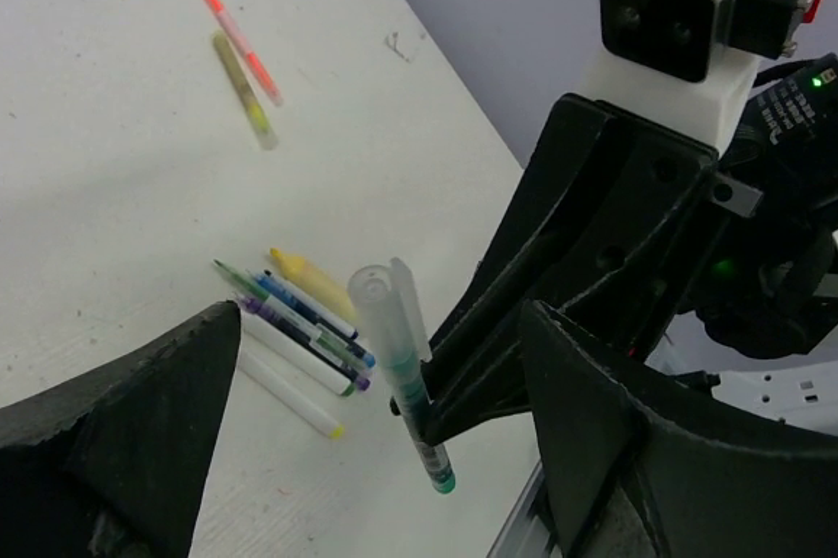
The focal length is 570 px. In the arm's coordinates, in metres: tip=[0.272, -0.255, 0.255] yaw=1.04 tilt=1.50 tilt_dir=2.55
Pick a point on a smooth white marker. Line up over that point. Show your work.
Smooth white marker: pixel (252, 365)
Spot straight below the gripper: (126, 473)
Offset right in the image ~ 0.060 m
Offset up in the image ~ 0.074 m
Image right, in the arm's axes = (cos(yaw), sin(yaw)) = (cos(1.04), sin(1.04)) = (0.506, 0.862)
Image up, in the arm's axes = (-sin(yaw), cos(yaw)) = (-0.862, 0.506)
Move = offset right * image right + offset up * image up = 0.060 * (0.506, 0.862) + 0.074 * (-0.862, 0.506) = (-0.033, 0.089) m
Goal = tip + move = (0.272, -0.255) + (-0.033, 0.089) = (0.239, -0.166) m
Distance to move = sqrt((-0.033)**2 + 0.089**2) = 0.095 m
Lined up before moving (within 0.02 m)? 0.095 >= 0.02, so no
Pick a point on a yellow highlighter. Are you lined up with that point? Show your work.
Yellow highlighter: pixel (266, 134)
Spot straight below the gripper: (126, 473)
Offset right in the image ~ 0.037 m
Offset up in the image ~ 0.276 m
Image right, in the arm's axes = (cos(yaw), sin(yaw)) = (cos(1.04), sin(1.04)) = (0.506, 0.862)
Image up, in the arm's axes = (-sin(yaw), cos(yaw)) = (-0.862, 0.506)
Move = offset right * image right + offset up * image up = 0.037 * (0.506, 0.862) + 0.276 * (-0.862, 0.506) = (-0.219, 0.172) m
Goal = tip + move = (0.272, -0.255) + (-0.219, 0.172) = (0.053, -0.083) m
Distance to move = sqrt((-0.219)**2 + 0.172**2) = 0.278 m
Lined up (within 0.02 m)? 0.278 >= 0.02, so no
